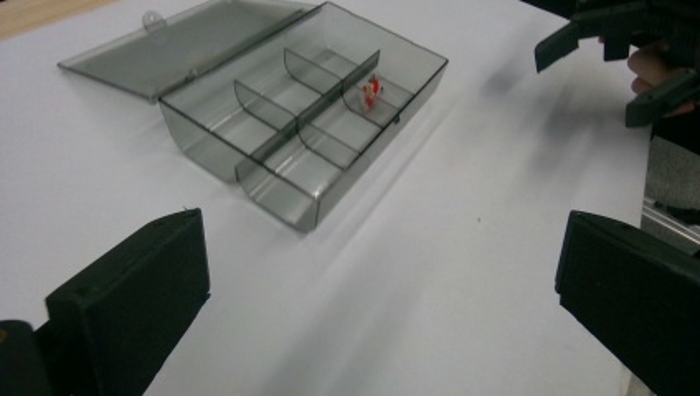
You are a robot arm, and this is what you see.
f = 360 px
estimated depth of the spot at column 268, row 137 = 0.273 m
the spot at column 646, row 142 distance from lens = 0.343 m
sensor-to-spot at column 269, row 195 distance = 0.236 m
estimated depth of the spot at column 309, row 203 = 0.203 m
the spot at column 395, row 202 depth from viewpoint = 0.259 m
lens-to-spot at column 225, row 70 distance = 0.259 m
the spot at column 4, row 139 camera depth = 0.240 m
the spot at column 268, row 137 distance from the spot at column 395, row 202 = 0.108 m
